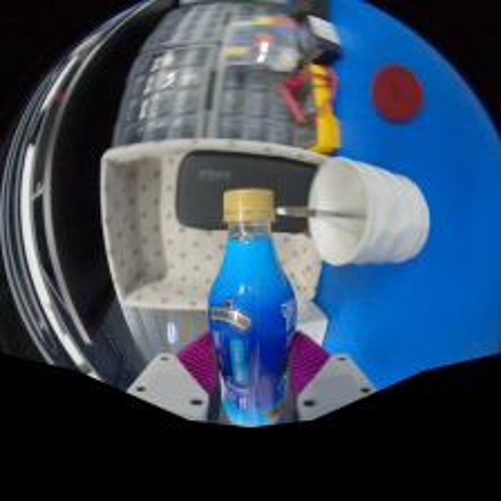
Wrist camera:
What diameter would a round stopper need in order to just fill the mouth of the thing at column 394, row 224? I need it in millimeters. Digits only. 76
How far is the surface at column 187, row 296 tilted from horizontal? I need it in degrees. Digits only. 86
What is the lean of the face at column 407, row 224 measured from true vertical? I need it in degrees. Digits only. 3
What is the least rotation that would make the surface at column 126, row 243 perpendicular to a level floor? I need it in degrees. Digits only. 80
